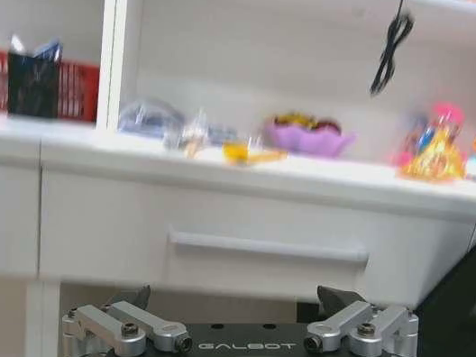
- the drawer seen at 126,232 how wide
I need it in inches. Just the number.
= 5
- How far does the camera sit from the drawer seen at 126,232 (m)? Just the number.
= 0.38
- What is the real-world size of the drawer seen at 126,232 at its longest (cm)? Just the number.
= 47
